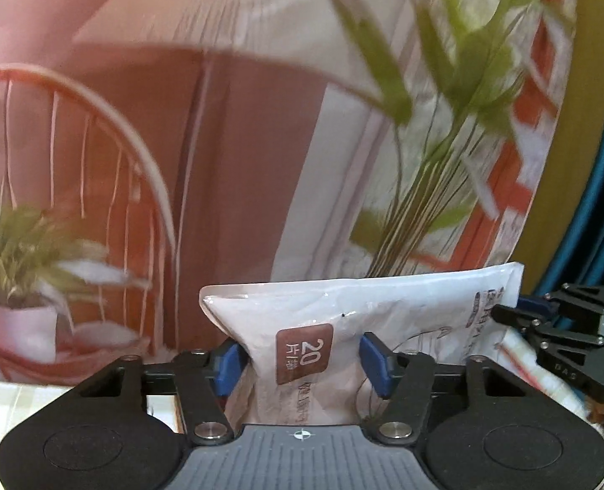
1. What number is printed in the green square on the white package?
The square on the package is brown, not green, and the number in it is 20.
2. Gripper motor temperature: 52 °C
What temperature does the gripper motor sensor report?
52 °C
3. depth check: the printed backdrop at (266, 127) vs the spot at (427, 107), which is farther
spot at (427, 107)
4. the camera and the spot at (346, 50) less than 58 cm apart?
yep
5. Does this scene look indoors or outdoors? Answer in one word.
Indoors
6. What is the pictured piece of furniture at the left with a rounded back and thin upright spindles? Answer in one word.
Chair
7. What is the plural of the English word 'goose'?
Geese
